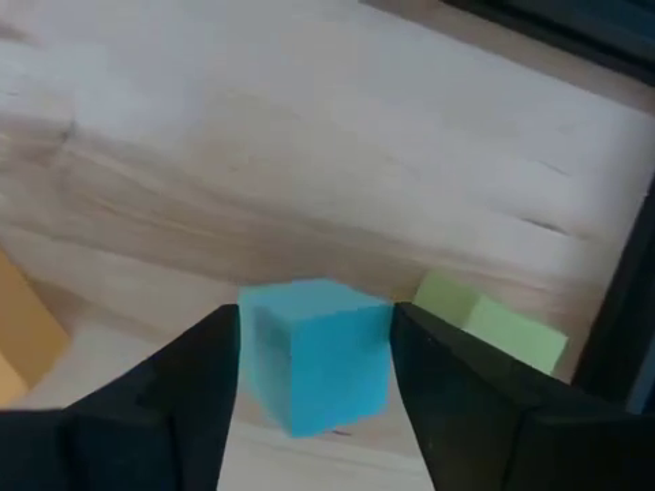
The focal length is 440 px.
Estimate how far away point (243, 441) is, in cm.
14.0
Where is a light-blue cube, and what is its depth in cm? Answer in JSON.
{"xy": [314, 325], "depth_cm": 10.0}
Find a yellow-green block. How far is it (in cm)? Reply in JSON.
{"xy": [513, 333], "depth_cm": 11.2}
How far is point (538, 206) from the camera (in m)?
0.14
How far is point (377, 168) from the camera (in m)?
0.13
